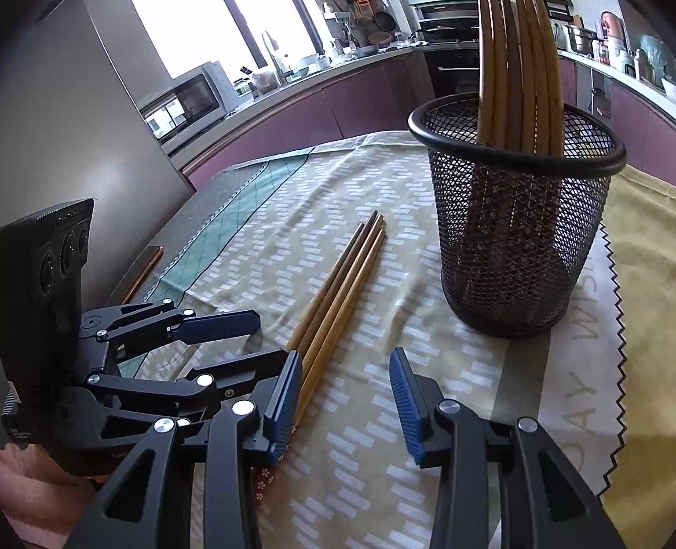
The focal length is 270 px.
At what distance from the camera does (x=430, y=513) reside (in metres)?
0.074

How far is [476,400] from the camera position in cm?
10.1

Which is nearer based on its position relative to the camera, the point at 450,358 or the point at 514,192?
the point at 514,192

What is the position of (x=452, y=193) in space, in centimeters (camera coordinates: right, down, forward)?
(4.1, -3.0, 8.9)

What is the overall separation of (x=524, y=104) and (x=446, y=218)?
7.3cm

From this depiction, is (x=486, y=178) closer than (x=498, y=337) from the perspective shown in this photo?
Yes

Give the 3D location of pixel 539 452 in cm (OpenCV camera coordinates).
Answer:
(5.5, 4.7, 4.5)

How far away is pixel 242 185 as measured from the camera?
0.388 metres

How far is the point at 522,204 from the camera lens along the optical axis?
6.6cm

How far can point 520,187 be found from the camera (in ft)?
0.205

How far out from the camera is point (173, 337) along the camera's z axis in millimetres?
144

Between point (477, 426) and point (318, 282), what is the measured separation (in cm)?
14.4

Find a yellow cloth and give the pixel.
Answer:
[655, 259]

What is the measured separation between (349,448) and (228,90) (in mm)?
1162

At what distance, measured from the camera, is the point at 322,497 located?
9.4cm

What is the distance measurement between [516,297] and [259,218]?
26.1 centimetres

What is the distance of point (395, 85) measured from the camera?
1.522 metres

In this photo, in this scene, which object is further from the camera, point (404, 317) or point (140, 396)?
point (404, 317)
